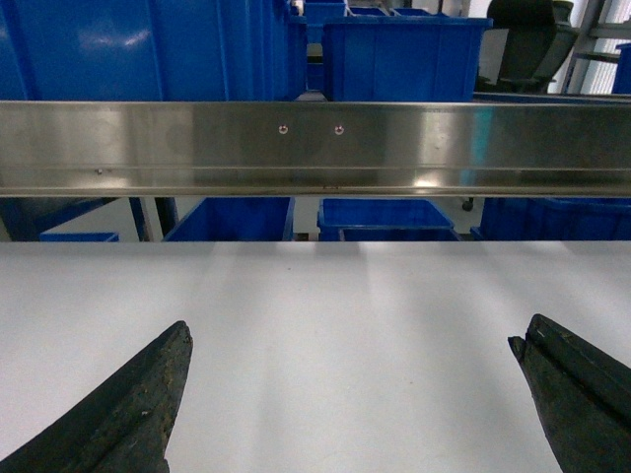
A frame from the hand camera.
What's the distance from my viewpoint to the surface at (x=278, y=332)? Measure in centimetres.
37.9
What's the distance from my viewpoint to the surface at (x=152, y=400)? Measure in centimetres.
7.9
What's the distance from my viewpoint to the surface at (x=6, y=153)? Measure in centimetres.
40.9
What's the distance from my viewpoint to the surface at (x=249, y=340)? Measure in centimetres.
36.9
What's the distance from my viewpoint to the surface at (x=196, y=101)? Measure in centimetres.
38.9
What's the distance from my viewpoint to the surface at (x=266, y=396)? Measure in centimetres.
31.5
